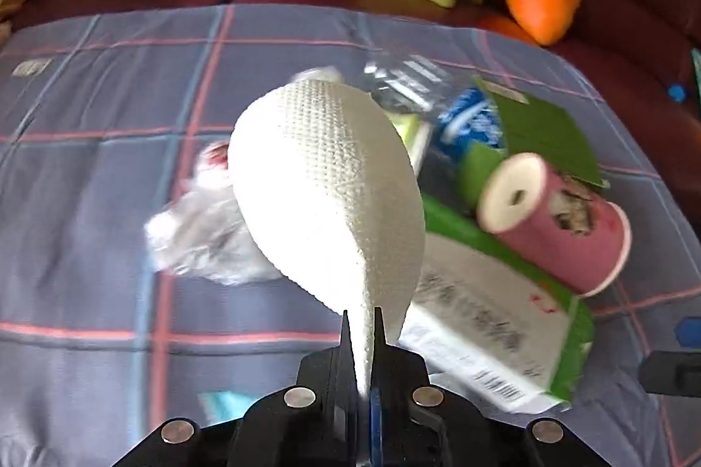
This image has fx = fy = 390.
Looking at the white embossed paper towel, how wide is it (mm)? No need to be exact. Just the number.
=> 57
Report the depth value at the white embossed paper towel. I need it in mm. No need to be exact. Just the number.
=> 116
